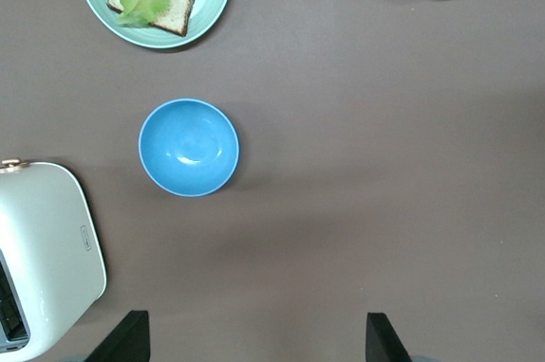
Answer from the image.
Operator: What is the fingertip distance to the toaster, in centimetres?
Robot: Roughly 38 centimetres.
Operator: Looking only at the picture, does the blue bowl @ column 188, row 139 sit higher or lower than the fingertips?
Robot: The blue bowl @ column 188, row 139 is higher in the picture.
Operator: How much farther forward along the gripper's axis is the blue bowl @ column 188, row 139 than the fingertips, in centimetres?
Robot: It's 38 centimetres.
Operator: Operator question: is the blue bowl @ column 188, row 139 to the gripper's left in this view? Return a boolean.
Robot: true
